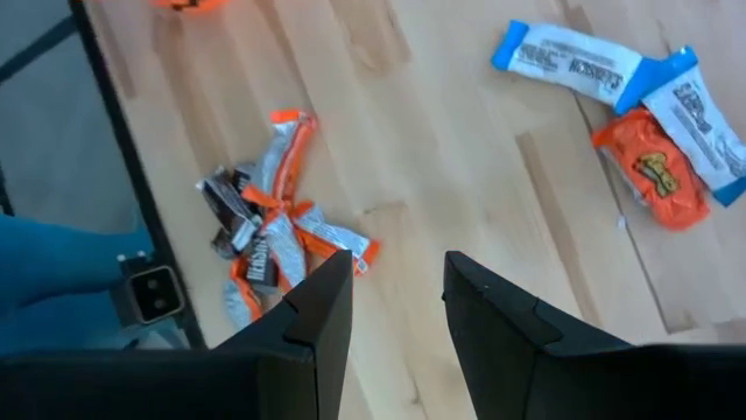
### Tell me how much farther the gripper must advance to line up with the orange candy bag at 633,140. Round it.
13 centimetres

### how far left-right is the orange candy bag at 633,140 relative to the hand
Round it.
15 centimetres to the right

